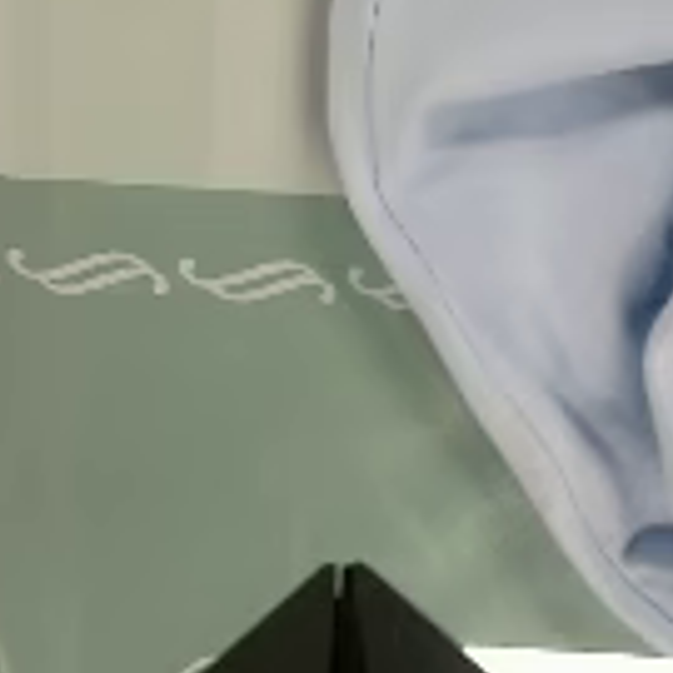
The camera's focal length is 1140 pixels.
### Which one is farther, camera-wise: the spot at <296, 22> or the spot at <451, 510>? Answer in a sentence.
Seen from the camera, of the spot at <296, 22> and the spot at <451, 510> the further one is the spot at <451, 510>.

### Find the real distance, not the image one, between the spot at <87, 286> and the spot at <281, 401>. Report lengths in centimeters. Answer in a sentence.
The direct distance between the spot at <87, 286> and the spot at <281, 401> works out to 5.1 centimetres.

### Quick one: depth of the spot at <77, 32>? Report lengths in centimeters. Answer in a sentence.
The camera sees the spot at <77, 32> at a depth of 23.6 centimetres.

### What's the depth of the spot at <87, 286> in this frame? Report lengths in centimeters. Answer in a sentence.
The spot at <87, 286> has a depth from the camera of 25.2 centimetres.

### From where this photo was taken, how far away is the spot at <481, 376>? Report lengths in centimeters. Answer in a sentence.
The spot at <481, 376> sits 26.3 centimetres from the camera.

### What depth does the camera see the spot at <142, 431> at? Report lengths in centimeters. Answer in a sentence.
Looking through the camera, the spot at <142, 431> is about 26.4 centimetres away.

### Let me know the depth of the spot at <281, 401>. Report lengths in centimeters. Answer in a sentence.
The spot at <281, 401> is at a depth of 26.5 centimetres.

